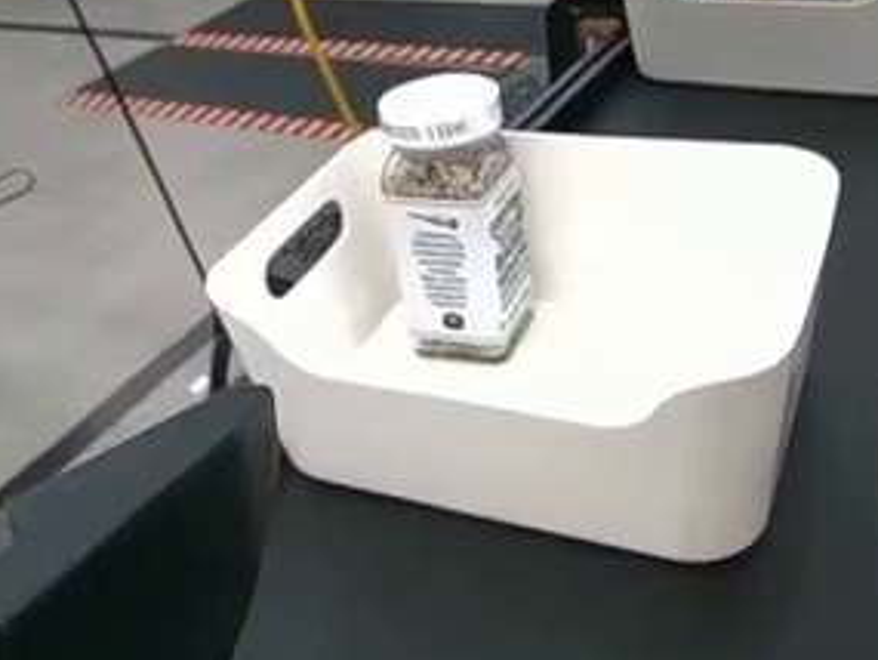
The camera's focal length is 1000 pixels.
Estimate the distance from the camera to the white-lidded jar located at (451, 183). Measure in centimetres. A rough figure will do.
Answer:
approximately 37 centimeters
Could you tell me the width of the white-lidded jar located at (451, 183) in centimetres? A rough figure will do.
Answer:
approximately 5 centimeters
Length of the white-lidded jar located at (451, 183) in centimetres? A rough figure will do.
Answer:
approximately 11 centimeters
